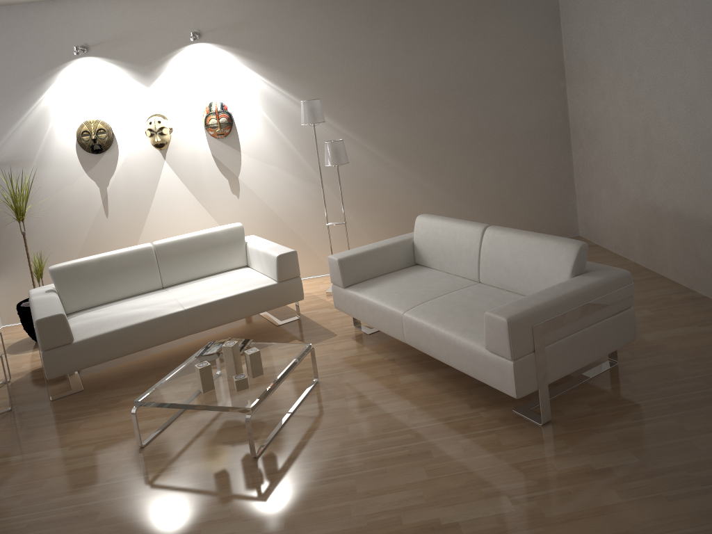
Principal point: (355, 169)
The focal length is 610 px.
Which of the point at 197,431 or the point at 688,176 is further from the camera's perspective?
the point at 688,176

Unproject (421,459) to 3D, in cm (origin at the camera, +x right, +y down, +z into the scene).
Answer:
(30, 132, 276)

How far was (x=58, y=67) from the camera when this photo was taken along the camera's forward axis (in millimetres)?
5325

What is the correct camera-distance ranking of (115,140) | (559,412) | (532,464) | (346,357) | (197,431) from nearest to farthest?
1. (532,464)
2. (559,412)
3. (197,431)
4. (346,357)
5. (115,140)

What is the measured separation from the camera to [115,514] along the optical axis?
266 centimetres

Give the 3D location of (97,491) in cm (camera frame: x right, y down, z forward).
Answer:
(-121, 151, 285)

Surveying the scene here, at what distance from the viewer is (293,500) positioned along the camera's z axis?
2.60 m

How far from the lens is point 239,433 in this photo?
3191 mm

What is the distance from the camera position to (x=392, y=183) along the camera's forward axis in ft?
18.8

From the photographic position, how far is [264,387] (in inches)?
123

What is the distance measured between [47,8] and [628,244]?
17.5 feet

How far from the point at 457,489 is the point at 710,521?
92 cm

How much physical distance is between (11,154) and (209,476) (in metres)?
3.79

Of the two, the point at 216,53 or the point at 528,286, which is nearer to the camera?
the point at 528,286

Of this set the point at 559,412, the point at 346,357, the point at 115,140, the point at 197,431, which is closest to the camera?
the point at 559,412

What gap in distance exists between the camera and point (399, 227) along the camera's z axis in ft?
19.0

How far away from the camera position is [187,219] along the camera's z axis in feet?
18.3

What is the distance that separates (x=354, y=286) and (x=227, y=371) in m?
1.13

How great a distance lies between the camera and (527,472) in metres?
2.58

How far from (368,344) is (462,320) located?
1014 mm

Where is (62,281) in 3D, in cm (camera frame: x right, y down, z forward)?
(-208, 80, 433)

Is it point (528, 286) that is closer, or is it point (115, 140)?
point (528, 286)

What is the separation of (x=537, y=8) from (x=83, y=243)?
4705mm
